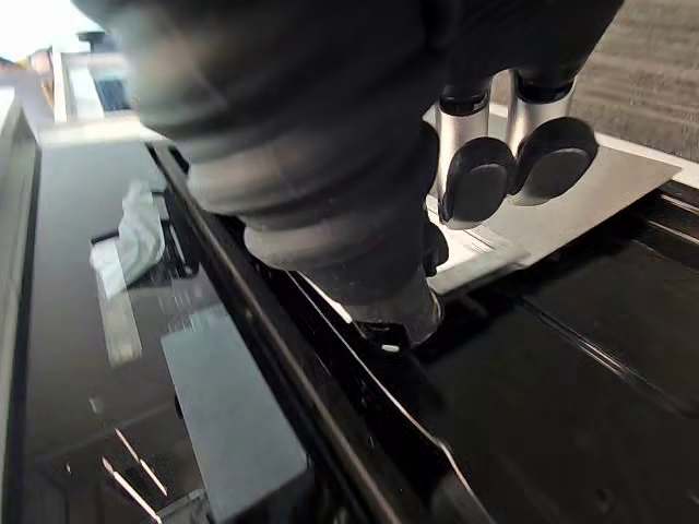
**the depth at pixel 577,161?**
10.5 cm.

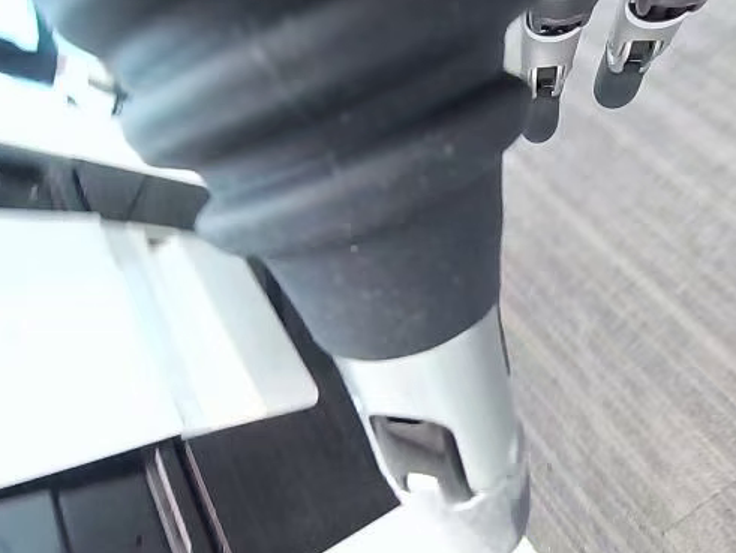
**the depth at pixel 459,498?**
6.4 cm.

